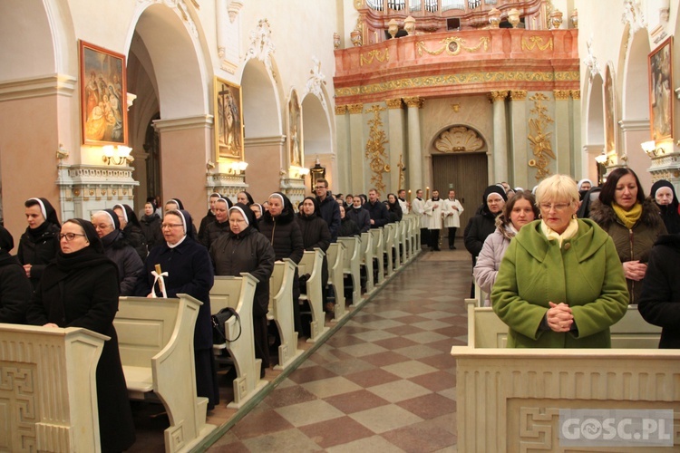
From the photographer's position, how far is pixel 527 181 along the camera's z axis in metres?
18.7

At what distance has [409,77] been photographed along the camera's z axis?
61.5 ft

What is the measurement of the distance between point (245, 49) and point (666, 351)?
1156 cm

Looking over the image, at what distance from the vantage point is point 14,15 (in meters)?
7.34

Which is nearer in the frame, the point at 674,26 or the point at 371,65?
the point at 674,26

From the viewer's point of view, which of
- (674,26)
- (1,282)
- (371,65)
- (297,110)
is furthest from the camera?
(371,65)

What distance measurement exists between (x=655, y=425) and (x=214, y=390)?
313cm

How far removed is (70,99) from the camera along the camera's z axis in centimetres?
764

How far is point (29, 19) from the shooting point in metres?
7.38

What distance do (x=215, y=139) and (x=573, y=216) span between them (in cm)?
915

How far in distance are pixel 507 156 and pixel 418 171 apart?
2.92 metres

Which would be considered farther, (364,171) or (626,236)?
(364,171)

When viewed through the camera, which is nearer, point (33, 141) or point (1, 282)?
point (1, 282)

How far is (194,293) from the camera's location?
4.29m

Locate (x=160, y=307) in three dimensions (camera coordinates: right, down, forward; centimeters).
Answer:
(-123, 56, 404)

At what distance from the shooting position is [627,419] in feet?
7.93

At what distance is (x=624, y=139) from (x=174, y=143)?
9.27 meters

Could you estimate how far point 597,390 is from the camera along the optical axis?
2.41 m

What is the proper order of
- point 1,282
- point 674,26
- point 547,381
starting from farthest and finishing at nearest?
point 674,26, point 1,282, point 547,381

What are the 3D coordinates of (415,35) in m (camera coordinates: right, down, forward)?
(2.41, -6.07, 18.62)

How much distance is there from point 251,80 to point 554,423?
12.8 meters

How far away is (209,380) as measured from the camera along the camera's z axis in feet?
14.5

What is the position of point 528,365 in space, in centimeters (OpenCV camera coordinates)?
(79, 58, 245)
